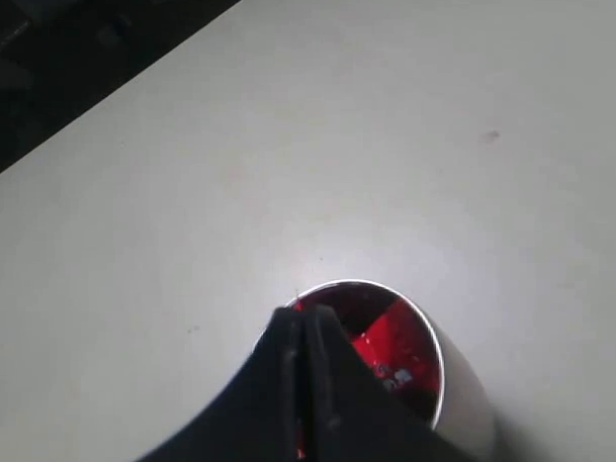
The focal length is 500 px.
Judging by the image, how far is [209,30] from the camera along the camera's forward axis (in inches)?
22.29

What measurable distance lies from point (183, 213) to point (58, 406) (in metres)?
0.146

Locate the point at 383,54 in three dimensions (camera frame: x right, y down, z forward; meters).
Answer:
(0.058, -0.136, 0.379)

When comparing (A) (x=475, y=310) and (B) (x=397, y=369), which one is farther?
(A) (x=475, y=310)

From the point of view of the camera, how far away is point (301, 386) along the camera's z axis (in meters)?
0.096

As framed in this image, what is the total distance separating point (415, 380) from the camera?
0.145 m

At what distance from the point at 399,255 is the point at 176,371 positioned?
139mm

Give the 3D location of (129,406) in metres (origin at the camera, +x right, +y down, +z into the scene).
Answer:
(-0.099, 0.097, 0.283)

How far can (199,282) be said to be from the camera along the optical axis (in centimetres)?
31.8

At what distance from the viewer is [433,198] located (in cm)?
27.4

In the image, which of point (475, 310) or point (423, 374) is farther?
point (475, 310)

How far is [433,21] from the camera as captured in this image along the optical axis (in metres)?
0.375

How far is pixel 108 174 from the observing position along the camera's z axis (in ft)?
1.517

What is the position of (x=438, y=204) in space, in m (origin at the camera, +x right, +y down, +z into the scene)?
(0.071, -0.014, 0.270)

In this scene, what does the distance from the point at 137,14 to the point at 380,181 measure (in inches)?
54.38

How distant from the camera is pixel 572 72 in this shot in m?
0.283

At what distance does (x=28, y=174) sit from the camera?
547mm

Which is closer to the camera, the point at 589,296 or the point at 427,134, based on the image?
the point at 589,296

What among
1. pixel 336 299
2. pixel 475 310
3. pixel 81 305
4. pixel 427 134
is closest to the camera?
pixel 336 299

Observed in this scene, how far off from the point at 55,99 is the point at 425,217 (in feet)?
4.818

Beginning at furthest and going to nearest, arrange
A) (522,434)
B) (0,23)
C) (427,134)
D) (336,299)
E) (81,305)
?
(0,23)
(81,305)
(427,134)
(522,434)
(336,299)

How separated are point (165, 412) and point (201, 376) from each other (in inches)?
1.01

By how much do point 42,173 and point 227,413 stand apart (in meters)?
0.539
